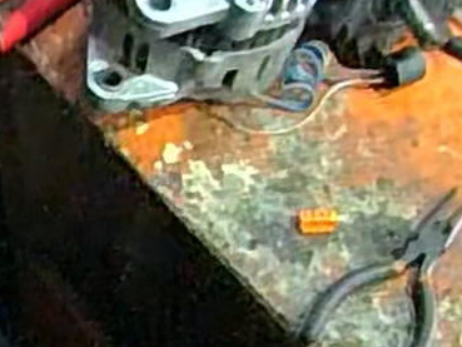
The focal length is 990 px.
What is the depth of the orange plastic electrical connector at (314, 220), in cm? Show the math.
Edges: (295, 223), (339, 220)
Real span ≈ 2.7 cm
Span in pixels = √((339 - 295)² + (223 - 220)²) = 44 px
Distance = focal length · real span / span in pixels = 990 · 2.7 / 44 = 60.8 cm
